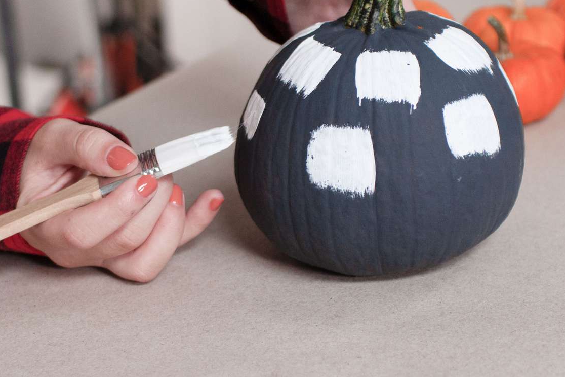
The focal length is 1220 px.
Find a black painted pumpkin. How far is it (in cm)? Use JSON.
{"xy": [381, 142], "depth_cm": 58.0}
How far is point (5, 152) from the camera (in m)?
0.639
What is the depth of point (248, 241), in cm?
67.2
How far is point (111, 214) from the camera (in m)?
0.600
